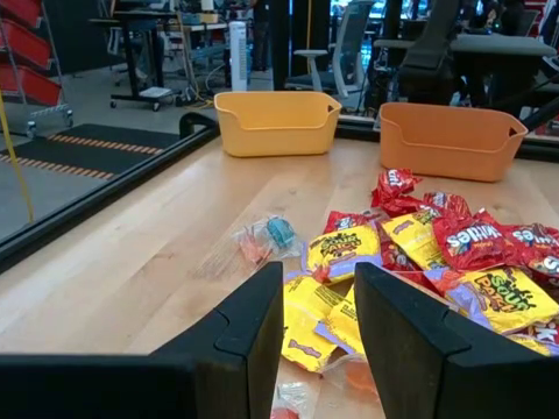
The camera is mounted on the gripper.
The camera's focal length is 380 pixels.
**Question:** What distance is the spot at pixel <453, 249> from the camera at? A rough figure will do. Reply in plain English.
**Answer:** Its depth is about 31 cm.

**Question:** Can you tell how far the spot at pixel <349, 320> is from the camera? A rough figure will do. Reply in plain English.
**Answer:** Approximately 27 cm.

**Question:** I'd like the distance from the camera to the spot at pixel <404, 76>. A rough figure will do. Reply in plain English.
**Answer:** That's 64 cm.

